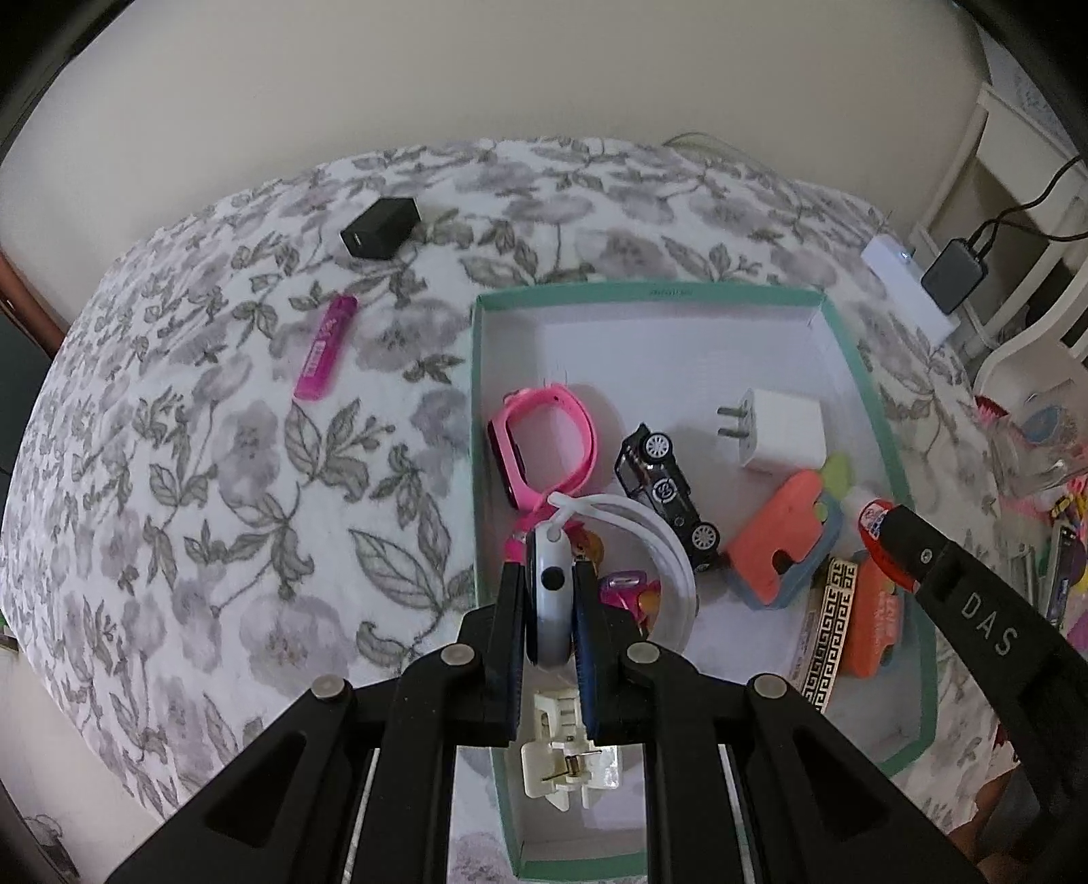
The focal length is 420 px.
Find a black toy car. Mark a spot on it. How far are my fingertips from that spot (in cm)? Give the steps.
Where the fingertips would meet: at (541, 576), depth ≈ 13.1 cm
Black toy car: at (670, 497), depth ≈ 17.3 cm
Forward = object depth - fingertip depth = 17.3 - 13.1 = 4.2 cm
Right of the fingertips ≈ 5.5 cm
Down from the fingertips ≈ -2.2 cm
Distance = sqrt(forward^2 + right^2 + down^2) = sqrt(4.2^2 + 5.5^2 + (-2.2)^2) = 7.3 cm
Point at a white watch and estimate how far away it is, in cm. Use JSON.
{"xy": [553, 599], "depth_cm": 10.0}
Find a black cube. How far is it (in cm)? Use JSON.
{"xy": [379, 226], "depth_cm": 25.9}
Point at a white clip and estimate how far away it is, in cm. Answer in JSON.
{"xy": [568, 762], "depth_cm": 12.5}
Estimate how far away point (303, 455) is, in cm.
22.6
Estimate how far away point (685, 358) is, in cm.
23.6
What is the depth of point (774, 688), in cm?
6.5
